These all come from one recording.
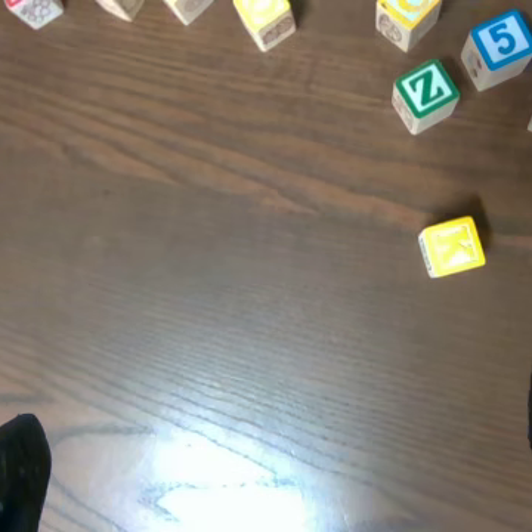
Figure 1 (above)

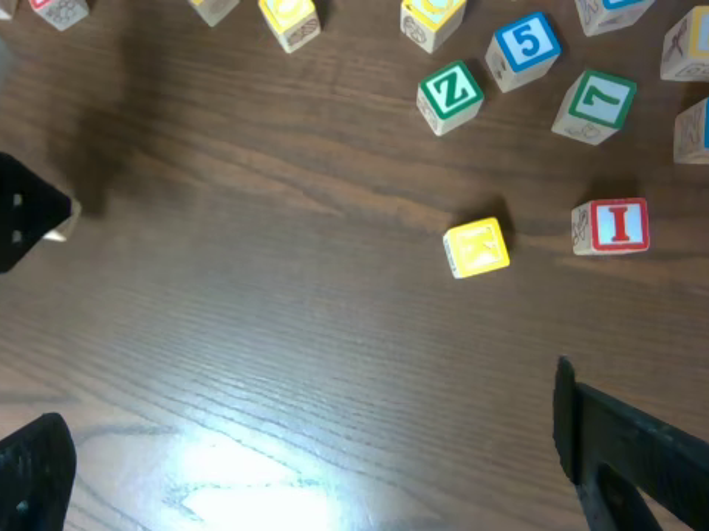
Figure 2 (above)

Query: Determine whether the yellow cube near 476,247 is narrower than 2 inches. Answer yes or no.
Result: yes
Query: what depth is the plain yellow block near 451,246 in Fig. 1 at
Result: I'd estimate 11.3 inches.
